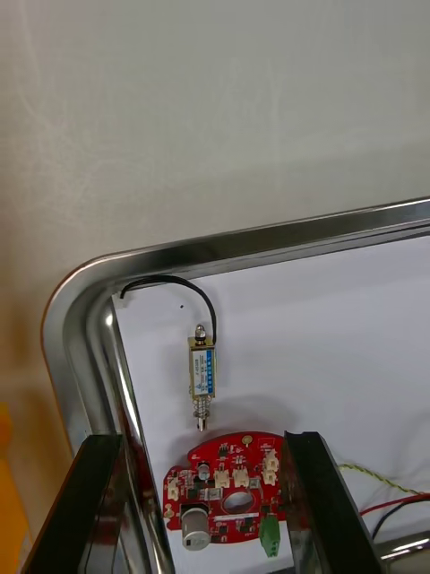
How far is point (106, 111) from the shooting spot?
0.562 feet

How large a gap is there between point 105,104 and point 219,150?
60 mm

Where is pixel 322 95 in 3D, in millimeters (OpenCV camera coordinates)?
(61, -97, 185)

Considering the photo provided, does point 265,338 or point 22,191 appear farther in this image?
point 265,338

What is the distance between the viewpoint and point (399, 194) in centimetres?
20.0

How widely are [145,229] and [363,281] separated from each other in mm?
128

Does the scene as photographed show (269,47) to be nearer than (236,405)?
Yes

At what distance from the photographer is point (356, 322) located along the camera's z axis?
208 mm

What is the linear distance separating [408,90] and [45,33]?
0.617 ft

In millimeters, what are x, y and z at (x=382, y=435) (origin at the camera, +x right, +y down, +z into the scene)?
(114, 102, 226)

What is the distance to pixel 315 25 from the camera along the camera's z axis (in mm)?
178

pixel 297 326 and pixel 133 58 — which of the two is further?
pixel 297 326

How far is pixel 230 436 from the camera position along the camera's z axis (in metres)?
0.195

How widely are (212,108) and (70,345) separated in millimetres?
136

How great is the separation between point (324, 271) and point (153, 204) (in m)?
0.102

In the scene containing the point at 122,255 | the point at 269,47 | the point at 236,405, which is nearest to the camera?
the point at 122,255

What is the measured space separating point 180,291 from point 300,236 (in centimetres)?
6.9

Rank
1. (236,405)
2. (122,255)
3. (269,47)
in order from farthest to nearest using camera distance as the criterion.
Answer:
(236,405), (269,47), (122,255)

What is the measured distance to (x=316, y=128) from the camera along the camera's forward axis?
0.187m

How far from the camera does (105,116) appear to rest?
17.2cm

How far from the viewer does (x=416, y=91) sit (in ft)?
0.629

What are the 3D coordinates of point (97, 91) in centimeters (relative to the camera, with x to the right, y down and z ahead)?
(-5.3, -9.0, 16.9)

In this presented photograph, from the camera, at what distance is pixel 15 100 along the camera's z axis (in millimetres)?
165
